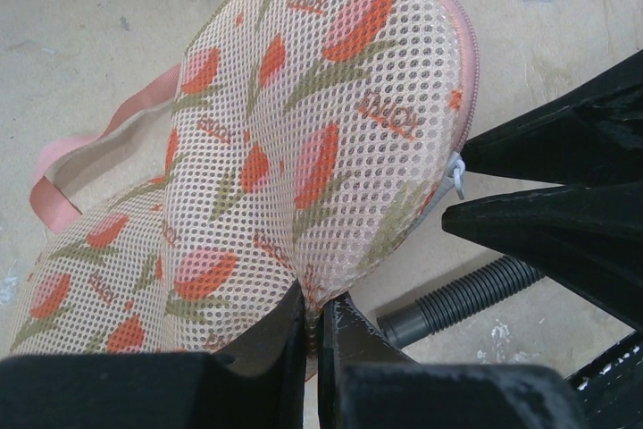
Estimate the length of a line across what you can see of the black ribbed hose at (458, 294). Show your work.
True span ≈ 2.3 cm
Opposite edges: (452, 281), (468, 315)
Span in pixels = √((468 - 452)² + (315 - 281)²) = 38 px
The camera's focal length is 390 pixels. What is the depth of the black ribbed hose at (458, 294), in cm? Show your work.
Distance from the camera = focal length × true span / span in pixels = 390 × 2.3 / 38 = 23.6 cm
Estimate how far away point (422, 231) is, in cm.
26.5
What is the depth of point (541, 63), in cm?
28.0
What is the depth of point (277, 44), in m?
0.147
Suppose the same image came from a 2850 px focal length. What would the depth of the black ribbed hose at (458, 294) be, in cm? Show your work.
Distance from the camera = focal length × true span / span in pixels = 2850 × 2.3 / 38 = 172.5 cm
